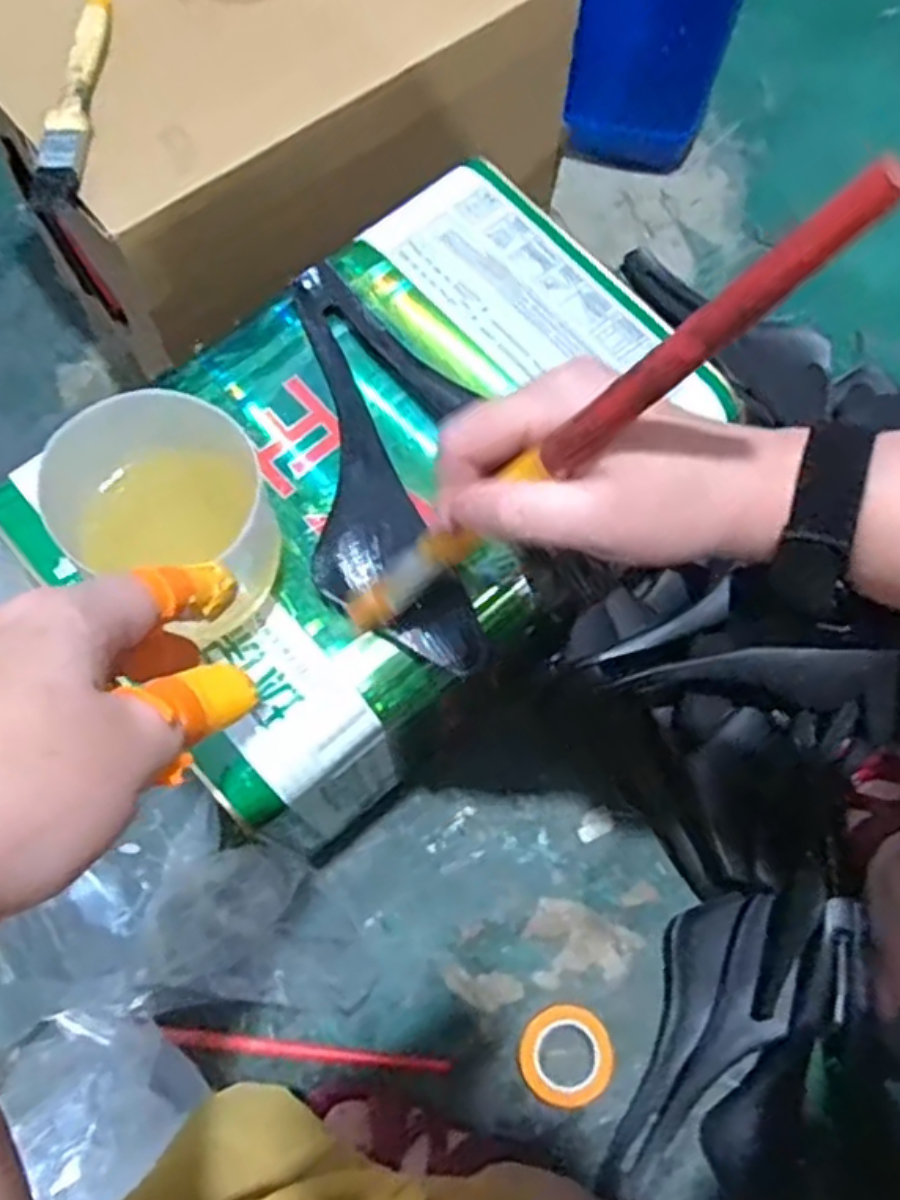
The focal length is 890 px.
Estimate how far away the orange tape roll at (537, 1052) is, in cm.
59.8
